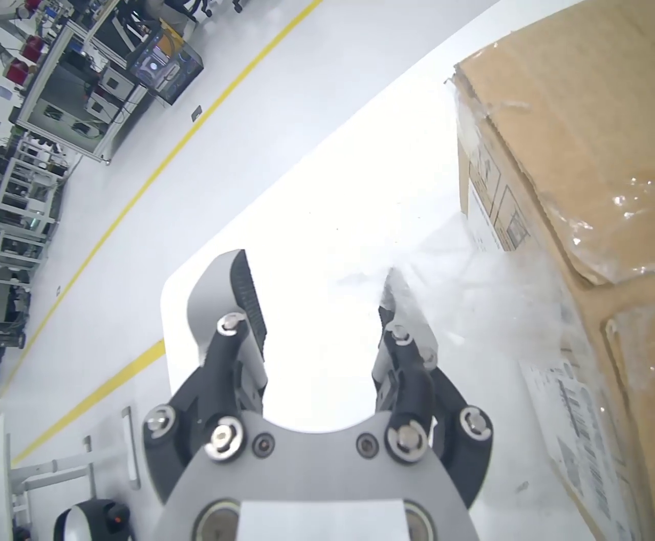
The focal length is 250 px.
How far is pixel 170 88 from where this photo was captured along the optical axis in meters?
2.084

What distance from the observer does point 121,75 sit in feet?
7.160

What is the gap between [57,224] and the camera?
3264 mm

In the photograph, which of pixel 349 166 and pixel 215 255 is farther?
pixel 215 255

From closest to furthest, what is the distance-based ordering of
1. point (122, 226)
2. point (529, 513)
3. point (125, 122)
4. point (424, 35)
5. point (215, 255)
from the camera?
point (529, 513), point (215, 255), point (424, 35), point (122, 226), point (125, 122)

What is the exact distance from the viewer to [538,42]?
9.2cm

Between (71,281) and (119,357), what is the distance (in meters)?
1.545

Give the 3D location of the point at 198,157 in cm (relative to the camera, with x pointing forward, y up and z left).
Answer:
(173.0, 83.8, 86.9)

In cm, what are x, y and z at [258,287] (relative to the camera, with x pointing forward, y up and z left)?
(36.5, -2.2, 9.0)

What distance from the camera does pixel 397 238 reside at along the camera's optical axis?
0.909ft

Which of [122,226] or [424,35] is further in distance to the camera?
[122,226]

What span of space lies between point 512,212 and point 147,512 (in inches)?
80.70

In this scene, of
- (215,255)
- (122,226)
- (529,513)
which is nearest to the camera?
(529,513)

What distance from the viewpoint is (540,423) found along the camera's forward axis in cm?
18.5

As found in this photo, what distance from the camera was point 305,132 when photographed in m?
1.270

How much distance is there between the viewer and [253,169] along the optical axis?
1410 mm

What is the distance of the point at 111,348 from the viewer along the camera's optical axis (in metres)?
1.766

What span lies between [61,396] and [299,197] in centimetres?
318.1

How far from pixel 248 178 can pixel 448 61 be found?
4.241 ft

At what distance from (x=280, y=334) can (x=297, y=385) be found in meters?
0.069

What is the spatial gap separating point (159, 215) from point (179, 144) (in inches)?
24.17

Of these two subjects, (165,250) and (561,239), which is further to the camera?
(165,250)

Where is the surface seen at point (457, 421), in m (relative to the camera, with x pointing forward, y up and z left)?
(0.068, -0.043, -0.040)
